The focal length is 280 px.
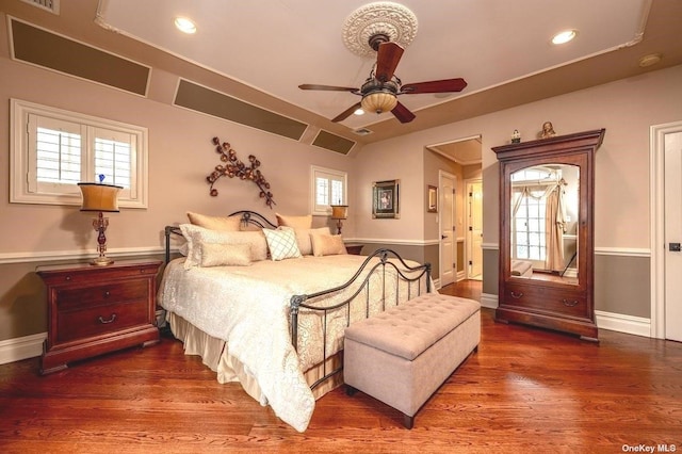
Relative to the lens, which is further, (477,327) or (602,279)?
(602,279)

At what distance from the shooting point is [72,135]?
267 centimetres

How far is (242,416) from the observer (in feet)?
5.67

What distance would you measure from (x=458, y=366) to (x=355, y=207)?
3.74 m

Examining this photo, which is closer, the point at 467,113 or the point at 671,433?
the point at 671,433

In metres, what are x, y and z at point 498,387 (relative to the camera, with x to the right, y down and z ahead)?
(1.13, 1.16, 2.03)

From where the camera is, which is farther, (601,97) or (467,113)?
(467,113)

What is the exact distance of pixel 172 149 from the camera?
3287 mm

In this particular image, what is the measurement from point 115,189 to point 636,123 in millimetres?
5237

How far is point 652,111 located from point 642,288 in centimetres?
185

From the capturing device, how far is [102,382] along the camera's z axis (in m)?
2.10

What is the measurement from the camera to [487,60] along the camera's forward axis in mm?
2705

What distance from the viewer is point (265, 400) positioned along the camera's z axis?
71.7 inches

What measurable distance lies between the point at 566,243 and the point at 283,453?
10.9ft

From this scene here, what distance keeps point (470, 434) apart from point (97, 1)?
3.69m

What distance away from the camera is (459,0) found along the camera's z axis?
1979 millimetres

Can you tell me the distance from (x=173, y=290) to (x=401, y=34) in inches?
121

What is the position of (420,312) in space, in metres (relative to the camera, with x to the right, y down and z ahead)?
(0.61, 0.66, 2.16)

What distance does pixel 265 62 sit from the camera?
108 inches

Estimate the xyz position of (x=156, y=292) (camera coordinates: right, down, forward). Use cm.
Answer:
(-185, 66, 282)

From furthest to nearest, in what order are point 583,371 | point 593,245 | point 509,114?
1. point 509,114
2. point 593,245
3. point 583,371

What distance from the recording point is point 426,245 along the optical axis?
4.80 m

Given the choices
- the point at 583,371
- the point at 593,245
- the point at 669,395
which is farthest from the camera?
the point at 593,245
